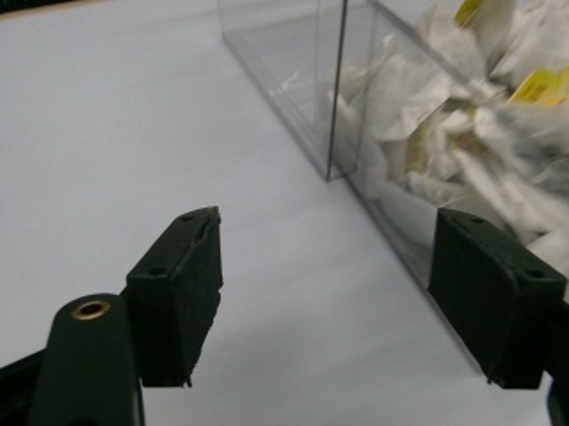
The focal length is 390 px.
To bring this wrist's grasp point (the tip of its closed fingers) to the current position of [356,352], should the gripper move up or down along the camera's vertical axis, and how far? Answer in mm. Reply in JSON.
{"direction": "down", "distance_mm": 54}

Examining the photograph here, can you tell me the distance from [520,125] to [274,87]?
0.180 meters

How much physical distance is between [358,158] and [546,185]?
0.276 ft

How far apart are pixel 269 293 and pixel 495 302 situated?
128 mm

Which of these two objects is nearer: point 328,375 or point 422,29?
point 328,375

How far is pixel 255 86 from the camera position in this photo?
29.0 cm

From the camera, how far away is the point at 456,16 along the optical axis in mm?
198

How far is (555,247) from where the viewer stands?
0.435 feet

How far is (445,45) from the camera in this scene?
19.0 centimetres

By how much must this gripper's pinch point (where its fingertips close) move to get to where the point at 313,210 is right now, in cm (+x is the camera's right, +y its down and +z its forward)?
(0.5, -0.9, 10.5)

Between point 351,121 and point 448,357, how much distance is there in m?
0.119

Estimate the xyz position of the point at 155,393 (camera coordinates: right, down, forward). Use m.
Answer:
(-0.054, 0.076, 0.161)

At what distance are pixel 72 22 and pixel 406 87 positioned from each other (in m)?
0.330

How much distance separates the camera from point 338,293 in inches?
7.34

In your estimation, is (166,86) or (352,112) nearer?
(352,112)

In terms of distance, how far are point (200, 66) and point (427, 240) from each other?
229 millimetres

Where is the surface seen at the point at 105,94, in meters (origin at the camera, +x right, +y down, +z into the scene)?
(-0.132, -0.088, 0.287)

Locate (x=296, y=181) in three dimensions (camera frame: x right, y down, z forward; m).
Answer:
(0.007, -0.019, 0.231)

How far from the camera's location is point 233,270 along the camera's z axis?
196mm

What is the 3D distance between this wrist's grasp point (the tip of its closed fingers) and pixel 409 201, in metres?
0.072

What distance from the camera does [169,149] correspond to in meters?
0.250

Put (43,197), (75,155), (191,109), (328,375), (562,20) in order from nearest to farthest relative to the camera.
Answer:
(328,375) → (562,20) → (43,197) → (75,155) → (191,109)

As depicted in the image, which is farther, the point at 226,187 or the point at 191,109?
the point at 191,109

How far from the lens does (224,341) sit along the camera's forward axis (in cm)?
17.4

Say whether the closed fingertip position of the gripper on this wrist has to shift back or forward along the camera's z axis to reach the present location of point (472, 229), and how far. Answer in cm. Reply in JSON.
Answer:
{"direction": "back", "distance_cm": 3.2}

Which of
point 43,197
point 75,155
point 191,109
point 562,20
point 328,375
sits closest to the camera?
point 328,375

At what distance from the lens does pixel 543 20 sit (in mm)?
181
